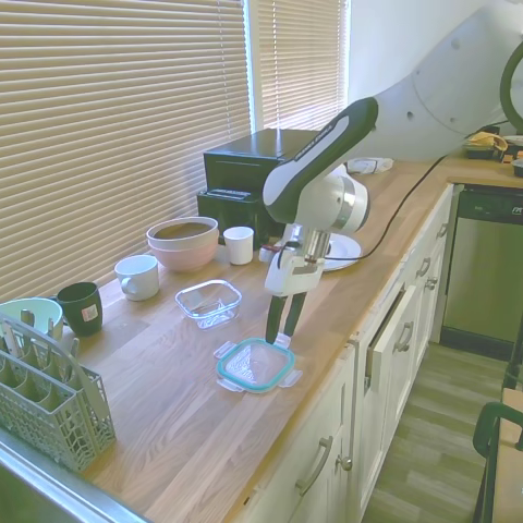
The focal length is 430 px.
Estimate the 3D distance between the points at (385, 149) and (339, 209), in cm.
15.6
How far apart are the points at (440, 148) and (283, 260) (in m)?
0.314
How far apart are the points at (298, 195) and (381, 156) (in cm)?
14.2
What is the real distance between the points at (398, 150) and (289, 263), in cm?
27.5
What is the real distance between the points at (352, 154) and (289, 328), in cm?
42.9
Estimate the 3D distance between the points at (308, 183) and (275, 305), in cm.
25.6
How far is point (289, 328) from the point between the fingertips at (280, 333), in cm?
4.0
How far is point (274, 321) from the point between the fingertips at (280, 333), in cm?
6.3
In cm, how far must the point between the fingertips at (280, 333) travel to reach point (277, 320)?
6.6
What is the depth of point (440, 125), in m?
0.492
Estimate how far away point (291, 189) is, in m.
0.644
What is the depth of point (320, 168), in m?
0.599
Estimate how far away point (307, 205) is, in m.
0.668
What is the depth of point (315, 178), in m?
0.619
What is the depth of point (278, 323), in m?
0.794
